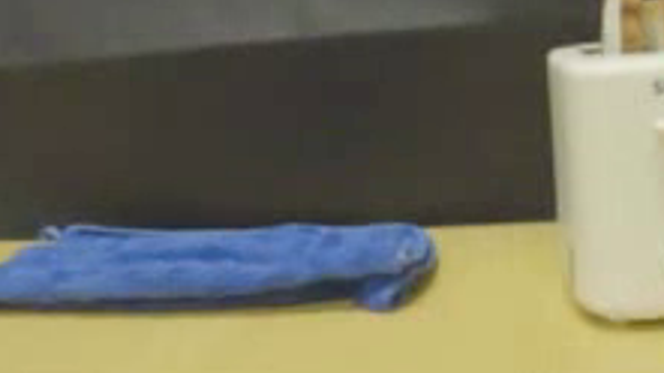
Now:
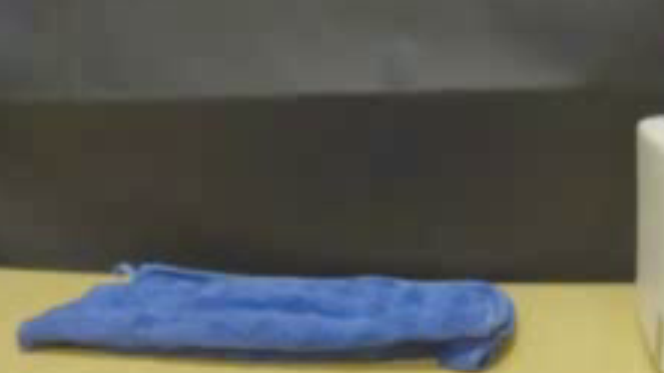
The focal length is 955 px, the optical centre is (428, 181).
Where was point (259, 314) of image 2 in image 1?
[176, 264]
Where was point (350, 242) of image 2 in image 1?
[272, 193]
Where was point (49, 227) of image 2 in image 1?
out of view
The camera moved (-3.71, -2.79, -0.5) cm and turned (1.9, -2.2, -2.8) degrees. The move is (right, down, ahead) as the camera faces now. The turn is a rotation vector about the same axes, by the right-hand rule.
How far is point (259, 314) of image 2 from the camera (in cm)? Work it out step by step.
Match in image 1: (176, 264)
Lens distortion: too large to triangulate
Estimated depth ≈ 67.4 cm
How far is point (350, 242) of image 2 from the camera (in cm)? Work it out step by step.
Match in image 1: (272, 193)
Lens distortion: too large to triangulate
Estimated depth ≈ 83.7 cm
